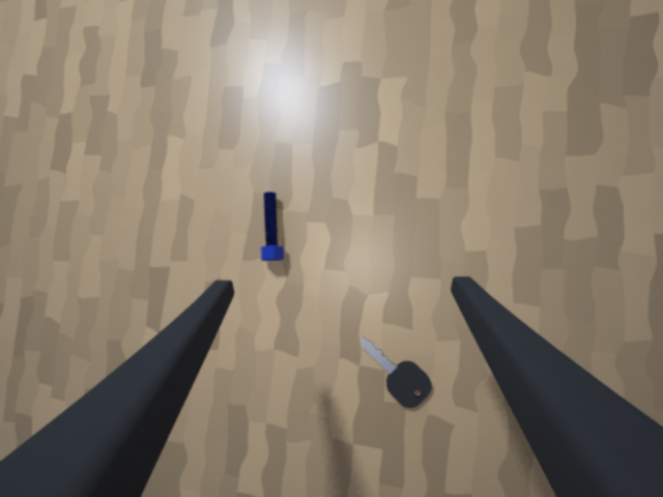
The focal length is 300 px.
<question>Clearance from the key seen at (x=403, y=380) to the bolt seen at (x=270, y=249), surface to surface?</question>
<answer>6.3 centimetres</answer>
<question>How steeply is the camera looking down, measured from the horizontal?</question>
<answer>80 deg</answer>
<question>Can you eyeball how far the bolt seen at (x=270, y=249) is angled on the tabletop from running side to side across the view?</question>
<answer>87 deg</answer>
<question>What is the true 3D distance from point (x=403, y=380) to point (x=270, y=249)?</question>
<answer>10.2 centimetres</answer>
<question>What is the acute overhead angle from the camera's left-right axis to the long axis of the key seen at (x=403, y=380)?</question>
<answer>43 deg</answer>
